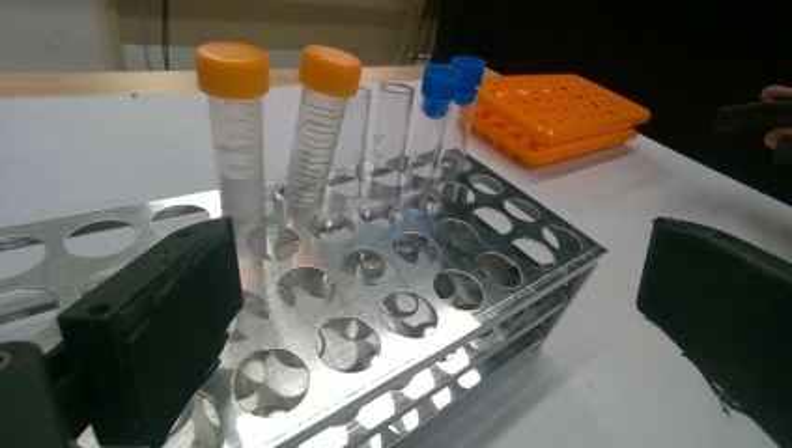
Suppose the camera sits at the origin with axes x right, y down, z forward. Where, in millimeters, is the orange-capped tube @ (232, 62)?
-46, -46, 114
